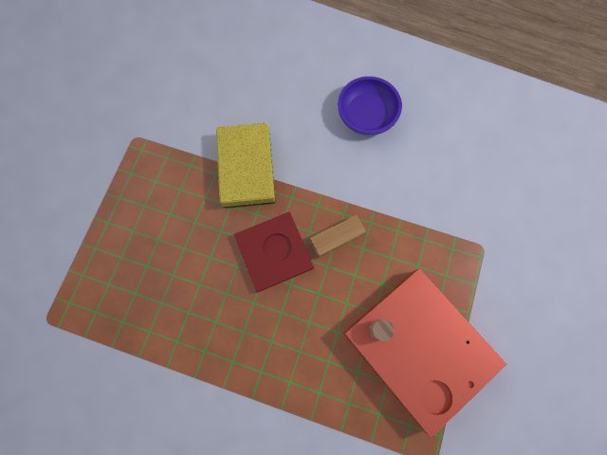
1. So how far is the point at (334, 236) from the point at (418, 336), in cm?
16.3 cm
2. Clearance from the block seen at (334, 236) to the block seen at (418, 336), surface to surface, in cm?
7.9 cm
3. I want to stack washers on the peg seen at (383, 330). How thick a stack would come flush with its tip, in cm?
2.5 cm
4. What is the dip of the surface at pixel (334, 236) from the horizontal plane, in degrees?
0 degrees
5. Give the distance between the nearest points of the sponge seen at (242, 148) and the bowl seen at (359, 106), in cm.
10.4 cm
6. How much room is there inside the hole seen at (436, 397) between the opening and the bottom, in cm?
0.8 cm
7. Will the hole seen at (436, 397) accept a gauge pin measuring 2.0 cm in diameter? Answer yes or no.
Yes
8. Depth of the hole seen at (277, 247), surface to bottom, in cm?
0.5 cm
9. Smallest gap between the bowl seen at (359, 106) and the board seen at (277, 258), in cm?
15.0 cm
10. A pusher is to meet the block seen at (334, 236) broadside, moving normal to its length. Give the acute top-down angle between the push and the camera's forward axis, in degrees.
27 degrees
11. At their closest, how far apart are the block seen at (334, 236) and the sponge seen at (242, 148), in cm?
7.4 cm
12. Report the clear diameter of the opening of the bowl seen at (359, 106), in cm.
8.3 cm
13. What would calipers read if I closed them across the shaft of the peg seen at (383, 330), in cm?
2.5 cm
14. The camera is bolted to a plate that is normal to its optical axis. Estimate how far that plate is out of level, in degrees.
14 degrees
